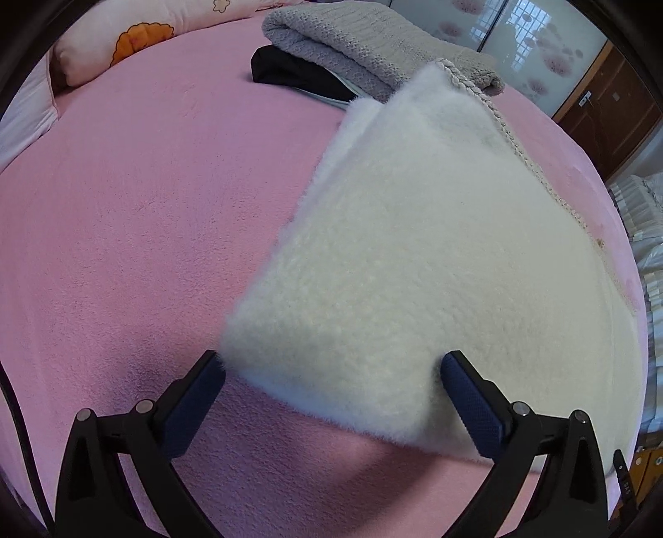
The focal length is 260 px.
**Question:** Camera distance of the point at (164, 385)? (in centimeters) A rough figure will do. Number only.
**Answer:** 8

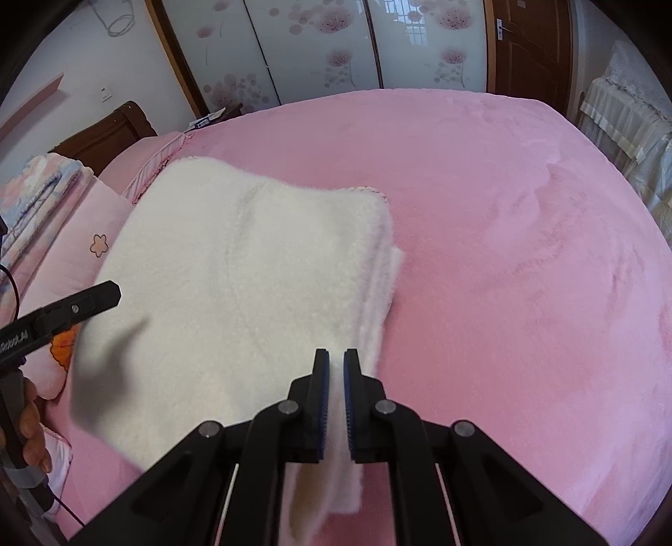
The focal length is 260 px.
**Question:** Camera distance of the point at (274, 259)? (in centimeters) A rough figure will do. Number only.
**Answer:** 19

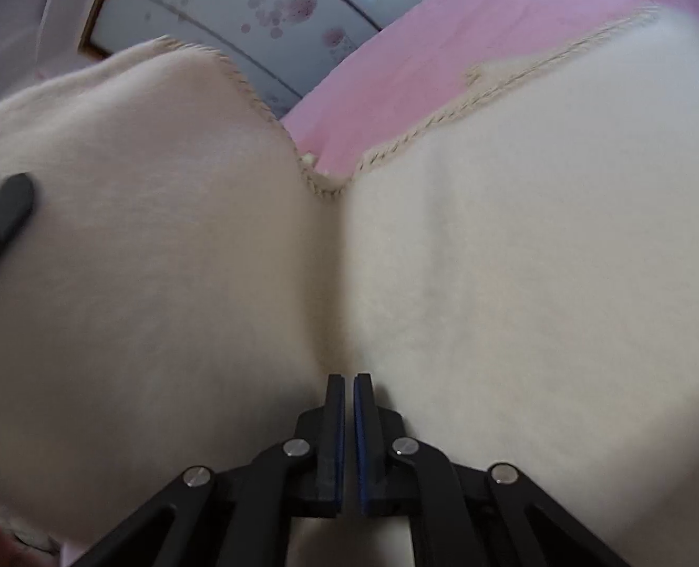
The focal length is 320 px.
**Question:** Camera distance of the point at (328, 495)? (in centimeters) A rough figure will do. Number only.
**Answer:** 6

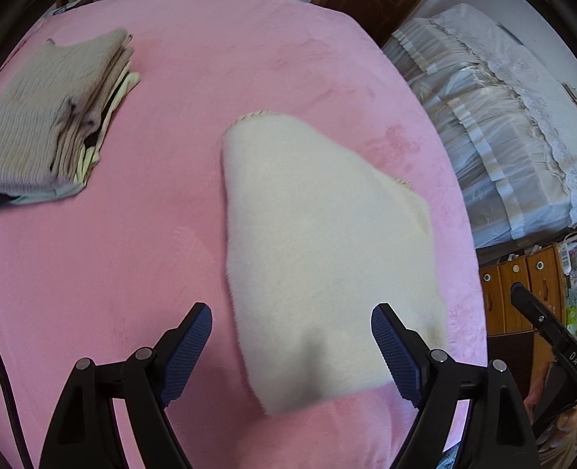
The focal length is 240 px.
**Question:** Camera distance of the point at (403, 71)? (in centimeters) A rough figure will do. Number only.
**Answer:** 107

